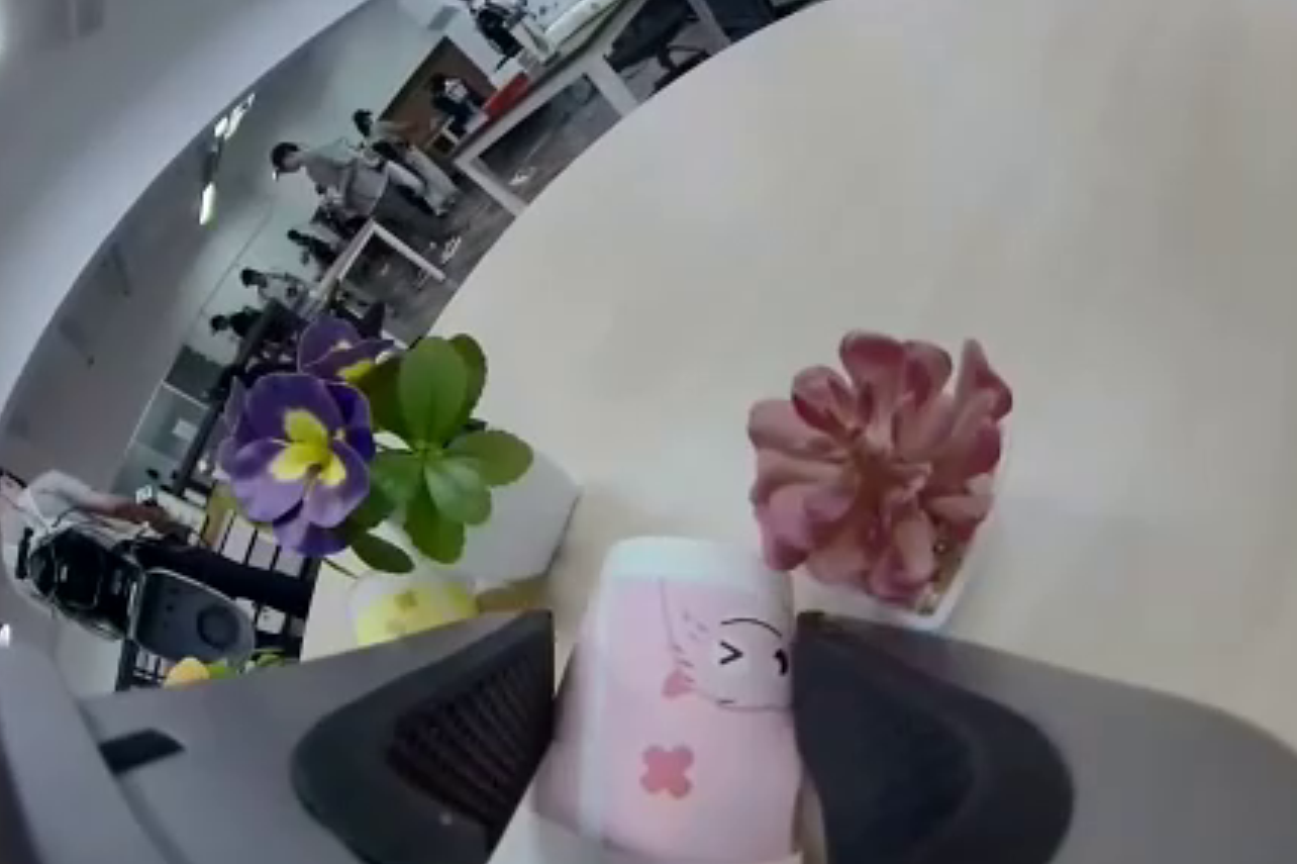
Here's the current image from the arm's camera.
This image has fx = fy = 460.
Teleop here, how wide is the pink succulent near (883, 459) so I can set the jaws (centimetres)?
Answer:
5.1
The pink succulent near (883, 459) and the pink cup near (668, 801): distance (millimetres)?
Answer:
75
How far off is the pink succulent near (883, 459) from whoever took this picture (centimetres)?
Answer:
8.0
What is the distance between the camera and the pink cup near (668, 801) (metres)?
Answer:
0.067
